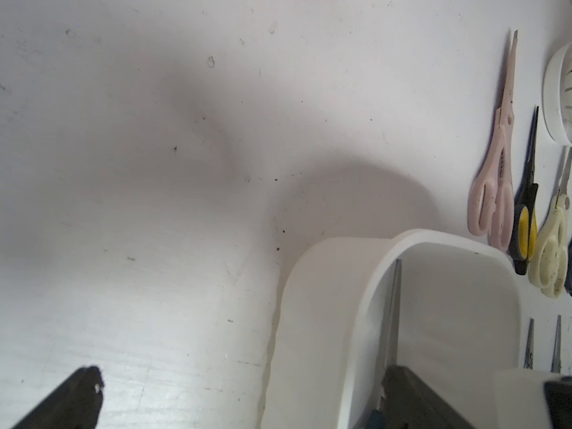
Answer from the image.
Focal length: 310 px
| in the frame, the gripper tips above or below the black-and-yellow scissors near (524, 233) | below |
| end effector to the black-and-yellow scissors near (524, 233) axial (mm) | 221 |
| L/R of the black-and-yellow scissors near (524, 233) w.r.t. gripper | right |
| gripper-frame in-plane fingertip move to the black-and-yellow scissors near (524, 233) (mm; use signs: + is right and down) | [302, 90] |
